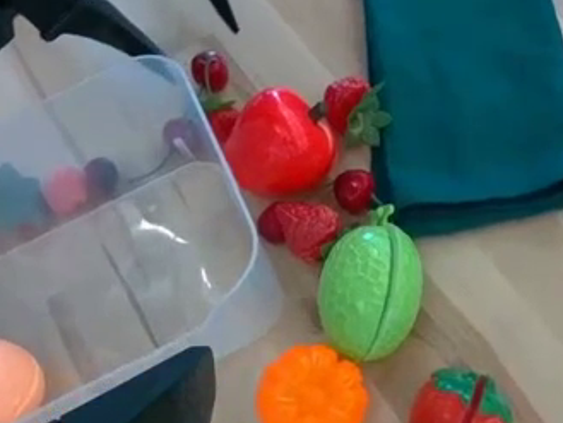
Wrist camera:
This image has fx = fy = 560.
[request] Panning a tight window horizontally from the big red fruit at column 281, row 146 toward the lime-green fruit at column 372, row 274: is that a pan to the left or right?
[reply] Right.
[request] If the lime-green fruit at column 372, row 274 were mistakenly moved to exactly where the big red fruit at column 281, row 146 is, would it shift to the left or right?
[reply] Left.
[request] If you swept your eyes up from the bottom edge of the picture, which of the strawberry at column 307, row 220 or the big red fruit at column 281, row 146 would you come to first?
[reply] The strawberry.
